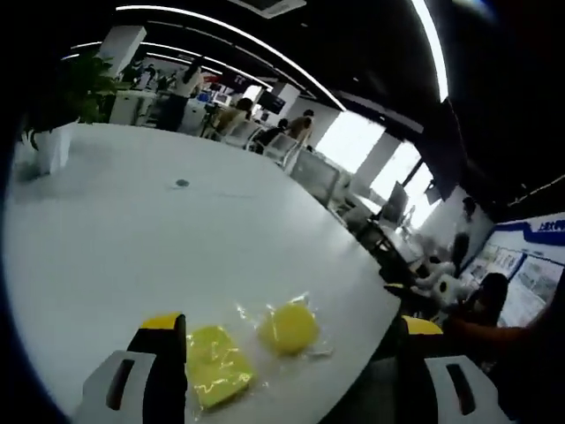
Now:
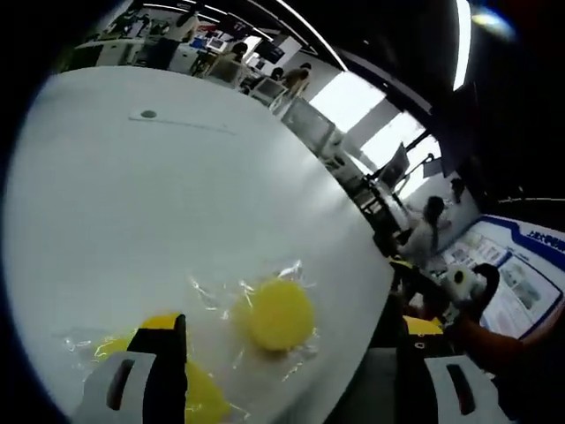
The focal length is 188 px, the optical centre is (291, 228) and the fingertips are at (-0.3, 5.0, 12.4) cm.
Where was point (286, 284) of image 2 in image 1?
[294, 306]
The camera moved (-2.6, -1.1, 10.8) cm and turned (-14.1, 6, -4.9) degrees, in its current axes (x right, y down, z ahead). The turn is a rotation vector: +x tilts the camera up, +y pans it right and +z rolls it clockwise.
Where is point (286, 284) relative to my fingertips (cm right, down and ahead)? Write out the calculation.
Match in image 1: (294, 306)
Lens distortion: too large to triangulate
Depth ≈ 18.8 cm
Right of the camera ≈ -0.6 cm
Down from the camera ≈ 5.8 cm
Offset = (right, down, depth) − fingertips = (-0.6, 5.8, 18.8) − (-0.3, 5.0, 12.4) = (-0.3, 0.8, 6.4) cm
If I closed now, would that point be between the fingertips? no
